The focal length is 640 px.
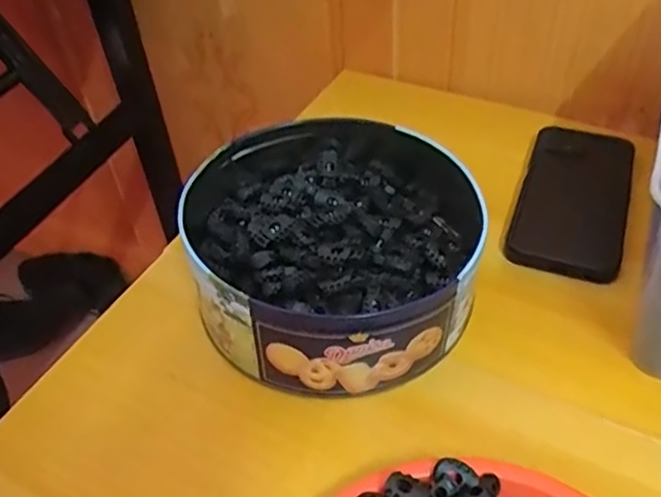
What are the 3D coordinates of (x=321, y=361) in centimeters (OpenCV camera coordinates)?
(-0.5, 6.4, 36.0)

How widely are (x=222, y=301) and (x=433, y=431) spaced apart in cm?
14.3

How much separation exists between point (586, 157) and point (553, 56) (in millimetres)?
110

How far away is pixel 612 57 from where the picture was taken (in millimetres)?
540

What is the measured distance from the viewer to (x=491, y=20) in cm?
55.9

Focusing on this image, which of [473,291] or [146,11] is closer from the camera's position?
[473,291]

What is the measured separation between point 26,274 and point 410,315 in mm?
918

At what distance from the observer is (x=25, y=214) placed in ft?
1.980

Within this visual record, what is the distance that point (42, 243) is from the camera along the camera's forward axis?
3.389ft

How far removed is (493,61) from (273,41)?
0.286 metres

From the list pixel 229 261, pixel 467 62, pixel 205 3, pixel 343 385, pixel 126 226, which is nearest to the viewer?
pixel 343 385

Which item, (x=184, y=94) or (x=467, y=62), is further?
(x=184, y=94)

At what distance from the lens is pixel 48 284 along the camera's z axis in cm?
112.5

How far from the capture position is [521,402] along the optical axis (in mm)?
383

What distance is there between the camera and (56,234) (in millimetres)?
1032

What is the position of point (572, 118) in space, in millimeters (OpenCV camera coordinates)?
(224, -120, 593)

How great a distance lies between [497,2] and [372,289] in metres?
0.302

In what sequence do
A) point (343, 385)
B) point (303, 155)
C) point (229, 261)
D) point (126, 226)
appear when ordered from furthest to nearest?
1. point (126, 226)
2. point (303, 155)
3. point (229, 261)
4. point (343, 385)

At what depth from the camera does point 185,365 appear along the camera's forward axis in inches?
16.69

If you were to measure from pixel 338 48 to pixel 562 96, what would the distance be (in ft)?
0.728

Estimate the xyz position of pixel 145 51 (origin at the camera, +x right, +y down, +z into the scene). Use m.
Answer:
(-0.193, -0.205, 0.666)

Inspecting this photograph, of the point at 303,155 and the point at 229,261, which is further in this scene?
the point at 303,155

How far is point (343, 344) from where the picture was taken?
348mm
